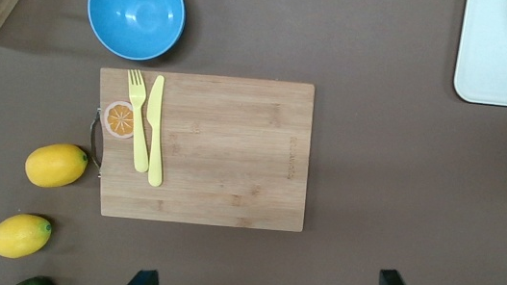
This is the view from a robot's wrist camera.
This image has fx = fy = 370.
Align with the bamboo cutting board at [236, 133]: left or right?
left

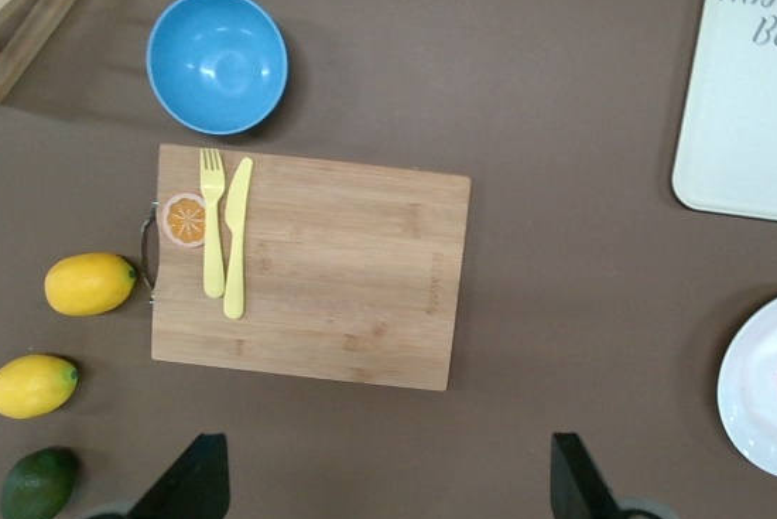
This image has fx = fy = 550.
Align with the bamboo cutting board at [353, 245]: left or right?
left

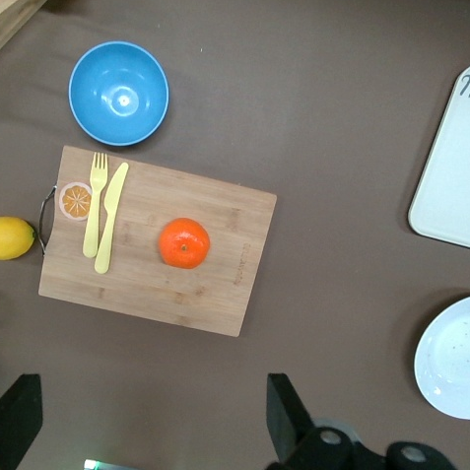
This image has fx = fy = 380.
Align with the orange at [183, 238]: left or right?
right

